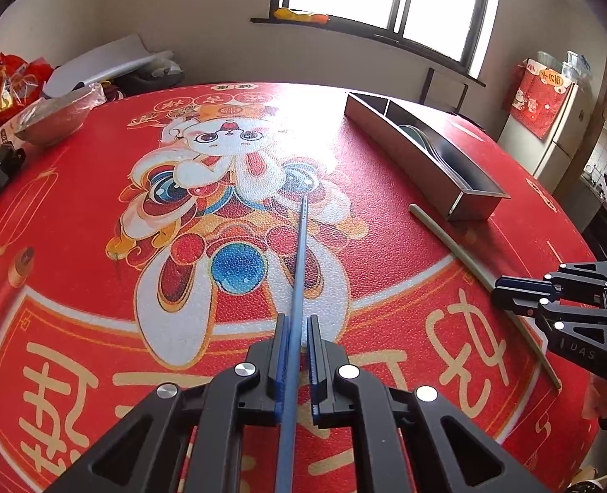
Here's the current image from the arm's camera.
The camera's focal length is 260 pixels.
Query: Give the depth of pixel (468, 399) relative to the camera. I need it in inches. Return JSON.
Result: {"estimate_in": 4.3}
Query: How much is the distance from pixel (238, 294) to pixel (485, 263) (inches)? Return JSON.
Result: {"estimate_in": 8.2}
Query: Depth of pixel (238, 294) from the viewer (inches)? Return JSON.
Result: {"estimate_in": 5.5}
